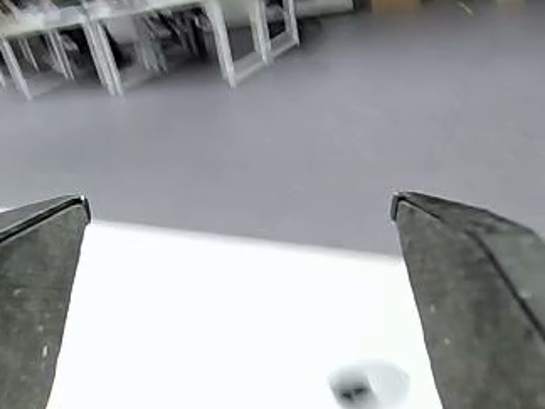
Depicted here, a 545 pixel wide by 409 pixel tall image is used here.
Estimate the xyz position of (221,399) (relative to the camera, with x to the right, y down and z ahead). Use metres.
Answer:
(-0.037, 0.140, 0.374)

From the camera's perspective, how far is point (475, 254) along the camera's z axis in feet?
0.242

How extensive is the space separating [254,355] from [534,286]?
1.179ft

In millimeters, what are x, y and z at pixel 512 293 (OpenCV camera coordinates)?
(29, 11, 65)

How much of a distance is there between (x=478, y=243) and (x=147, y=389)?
0.371 metres

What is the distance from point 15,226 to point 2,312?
13 mm

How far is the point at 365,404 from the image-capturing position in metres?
0.351

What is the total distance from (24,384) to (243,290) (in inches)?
15.83

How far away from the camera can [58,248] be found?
88mm

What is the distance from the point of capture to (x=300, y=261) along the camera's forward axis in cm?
49.6

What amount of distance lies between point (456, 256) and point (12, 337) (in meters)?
0.066

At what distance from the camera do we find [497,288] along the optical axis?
0.068 m

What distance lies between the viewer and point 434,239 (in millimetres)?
87

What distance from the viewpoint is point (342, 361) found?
15.18 inches

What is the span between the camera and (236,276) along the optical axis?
49.3 cm

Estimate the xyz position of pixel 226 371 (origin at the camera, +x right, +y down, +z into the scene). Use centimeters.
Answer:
(-3.6, 12.7, 39.7)

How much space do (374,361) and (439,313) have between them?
312 mm

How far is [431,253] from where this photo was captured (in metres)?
0.088
